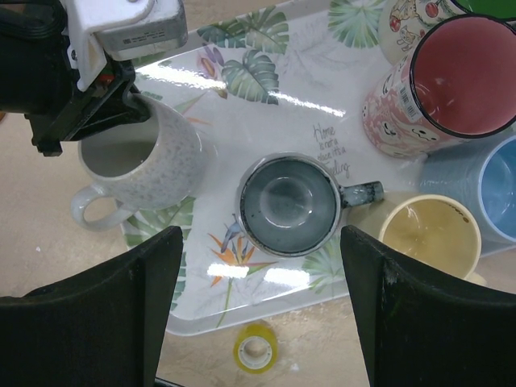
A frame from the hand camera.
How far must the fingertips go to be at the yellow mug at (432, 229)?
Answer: About 22.1 cm.
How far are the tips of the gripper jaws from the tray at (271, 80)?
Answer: About 23.4 cm.
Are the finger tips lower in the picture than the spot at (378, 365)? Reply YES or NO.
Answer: NO.
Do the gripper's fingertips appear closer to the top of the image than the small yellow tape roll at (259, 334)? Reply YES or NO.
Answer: YES.
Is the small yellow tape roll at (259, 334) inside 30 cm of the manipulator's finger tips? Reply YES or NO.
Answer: YES.
